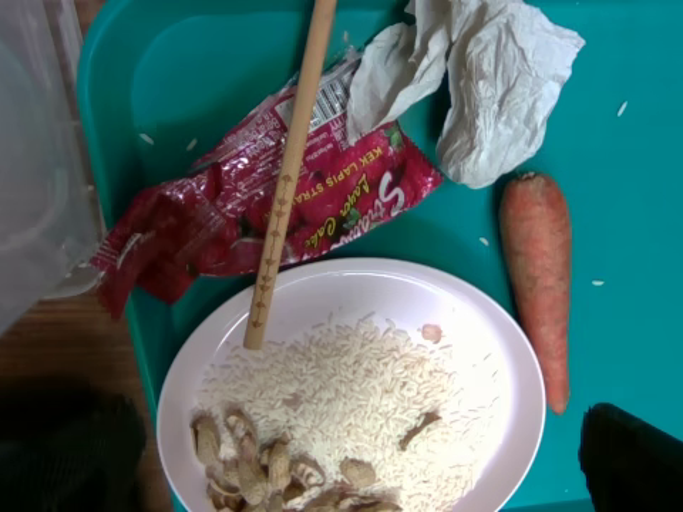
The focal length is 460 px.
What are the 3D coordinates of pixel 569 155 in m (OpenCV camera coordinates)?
(0.103, -0.045, 0.203)

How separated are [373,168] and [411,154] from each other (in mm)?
16

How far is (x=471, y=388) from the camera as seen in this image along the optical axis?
23.2 centimetres

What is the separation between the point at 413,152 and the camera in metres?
0.18

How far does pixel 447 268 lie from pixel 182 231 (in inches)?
4.63

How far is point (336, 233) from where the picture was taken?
0.19 meters

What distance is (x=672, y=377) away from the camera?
0.25 metres

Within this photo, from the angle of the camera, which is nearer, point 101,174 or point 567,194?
point 101,174

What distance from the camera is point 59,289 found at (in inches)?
8.42

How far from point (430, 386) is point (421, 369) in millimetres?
11

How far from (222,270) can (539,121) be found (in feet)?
0.43

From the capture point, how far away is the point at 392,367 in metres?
0.23

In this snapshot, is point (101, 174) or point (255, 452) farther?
point (255, 452)

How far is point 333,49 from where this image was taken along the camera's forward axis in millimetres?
184

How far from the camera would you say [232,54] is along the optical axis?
18.3 cm

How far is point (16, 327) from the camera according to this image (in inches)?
8.71

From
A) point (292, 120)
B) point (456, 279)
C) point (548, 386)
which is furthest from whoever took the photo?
point (548, 386)

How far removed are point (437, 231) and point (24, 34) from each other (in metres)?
0.18

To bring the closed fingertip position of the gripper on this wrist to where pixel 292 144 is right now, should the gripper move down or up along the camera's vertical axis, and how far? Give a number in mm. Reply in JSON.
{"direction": "up", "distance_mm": 75}

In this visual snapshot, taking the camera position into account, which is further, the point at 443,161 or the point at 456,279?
the point at 456,279

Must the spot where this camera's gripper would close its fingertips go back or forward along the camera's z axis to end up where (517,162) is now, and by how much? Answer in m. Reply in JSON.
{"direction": "forward", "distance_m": 0.066}

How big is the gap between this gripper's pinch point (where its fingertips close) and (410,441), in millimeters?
155

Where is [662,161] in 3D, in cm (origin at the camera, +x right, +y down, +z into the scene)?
(14.9, -4.4, 20.6)

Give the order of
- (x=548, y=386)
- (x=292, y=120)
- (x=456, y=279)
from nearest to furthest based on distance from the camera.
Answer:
(x=292, y=120)
(x=456, y=279)
(x=548, y=386)

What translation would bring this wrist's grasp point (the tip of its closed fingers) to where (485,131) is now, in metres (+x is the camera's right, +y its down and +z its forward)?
(0.045, -0.076, 0.059)

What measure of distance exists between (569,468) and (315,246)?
209 mm

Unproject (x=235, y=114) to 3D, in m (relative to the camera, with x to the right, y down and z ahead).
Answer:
(-0.043, -0.058, 0.190)
